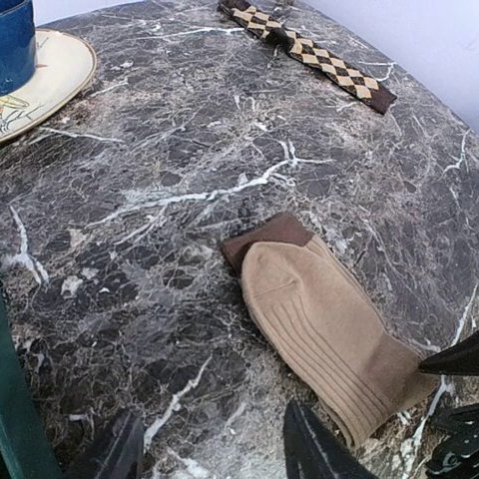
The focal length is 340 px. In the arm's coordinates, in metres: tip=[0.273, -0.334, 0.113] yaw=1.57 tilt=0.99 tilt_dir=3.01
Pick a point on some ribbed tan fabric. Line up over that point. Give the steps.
Ribbed tan fabric: at (306, 301)
Spot straight below the gripper: (179, 425)
Offset right in the picture ≈ 0.082 m
Offset up in the picture ≈ 0.077 m
Picture right, in the arm's axes = (cos(yaw), sin(yaw)) = (cos(1.57), sin(1.57)) = (0.001, 1.000)
Picture up, in the arm's axes = (-sin(yaw), cos(yaw)) = (-1.000, 0.001)
Move = offset right · picture right + offset up · picture up = 0.082 · (0.001, 1.000) + 0.077 · (-1.000, 0.001) = (-0.077, 0.082) m
Goal = tip + move = (0.273, -0.334) + (-0.077, 0.082) = (0.196, -0.252) m
Distance to move = √((-0.077)² + 0.082²) = 0.112 m
Lined up to begin with (within 0.02 m)? 0.112 ≥ 0.02, so no
